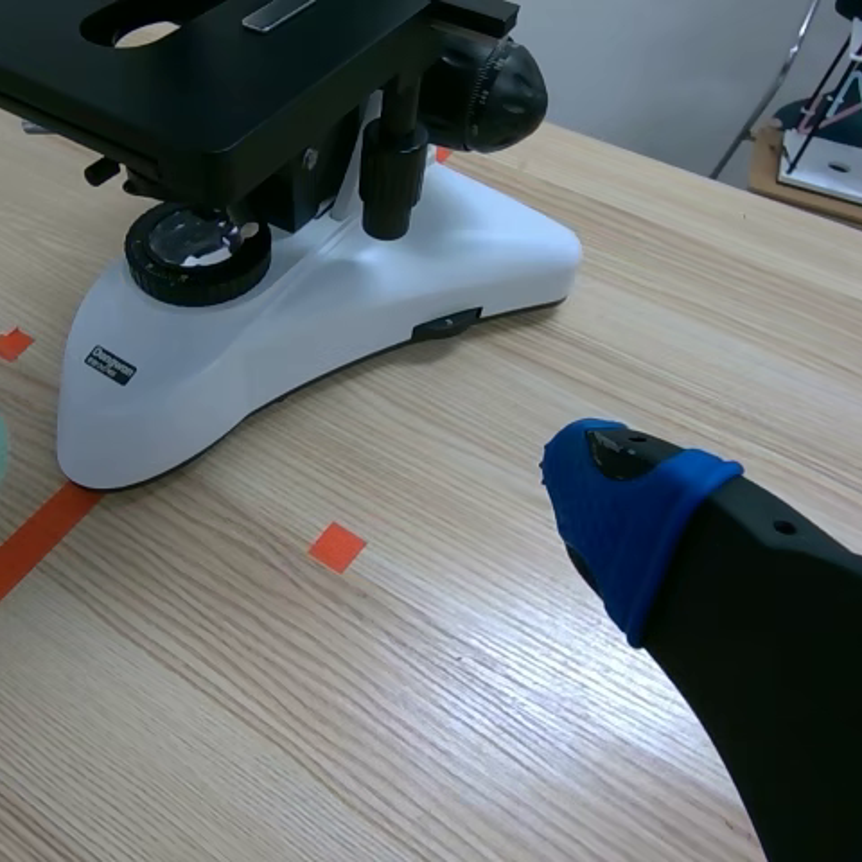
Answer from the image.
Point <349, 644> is 0.0 inches above the work surface.
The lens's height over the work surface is 11.2 inches.
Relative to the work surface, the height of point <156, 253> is 3.3 inches.
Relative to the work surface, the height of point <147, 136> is 7.0 inches.
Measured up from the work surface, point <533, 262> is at 1.5 inches.
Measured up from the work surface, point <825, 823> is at 8.2 inches.
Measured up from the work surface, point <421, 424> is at 0.0 inches.
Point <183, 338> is 2.6 inches above the work surface.
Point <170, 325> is 2.7 inches above the work surface.
